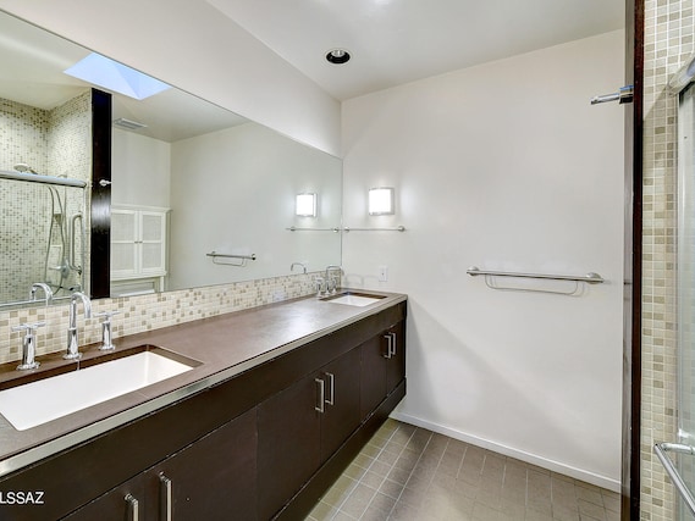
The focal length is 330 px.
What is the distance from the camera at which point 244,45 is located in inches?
74.0

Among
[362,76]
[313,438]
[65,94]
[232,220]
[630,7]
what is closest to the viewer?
[630,7]

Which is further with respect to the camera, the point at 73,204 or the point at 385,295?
the point at 385,295

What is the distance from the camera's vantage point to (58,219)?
1181 mm

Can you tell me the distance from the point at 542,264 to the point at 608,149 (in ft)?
2.33

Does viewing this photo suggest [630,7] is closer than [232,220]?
Yes

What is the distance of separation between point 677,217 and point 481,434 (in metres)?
1.89

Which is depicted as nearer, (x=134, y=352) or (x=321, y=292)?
(x=134, y=352)

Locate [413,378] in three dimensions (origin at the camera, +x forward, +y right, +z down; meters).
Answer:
(2.57, 0.50, 0.90)

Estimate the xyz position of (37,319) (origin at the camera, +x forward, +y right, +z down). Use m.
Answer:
(1.12, -1.10, 0.21)

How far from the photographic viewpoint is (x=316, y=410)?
1.52 m

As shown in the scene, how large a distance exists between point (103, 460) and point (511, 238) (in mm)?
2261

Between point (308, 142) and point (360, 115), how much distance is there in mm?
584

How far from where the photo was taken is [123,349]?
48.0 inches

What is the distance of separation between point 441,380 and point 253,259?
5.22ft

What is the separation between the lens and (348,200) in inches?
111

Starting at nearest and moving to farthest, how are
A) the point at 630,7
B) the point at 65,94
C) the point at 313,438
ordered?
the point at 630,7 < the point at 65,94 < the point at 313,438

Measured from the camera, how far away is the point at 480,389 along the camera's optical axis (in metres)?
2.31

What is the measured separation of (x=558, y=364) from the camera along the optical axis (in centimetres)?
209

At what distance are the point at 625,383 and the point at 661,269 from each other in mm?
346

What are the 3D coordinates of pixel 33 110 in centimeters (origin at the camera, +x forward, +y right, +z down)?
(109, -109, -52)

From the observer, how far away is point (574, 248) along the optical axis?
203 cm

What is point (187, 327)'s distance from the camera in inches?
61.6
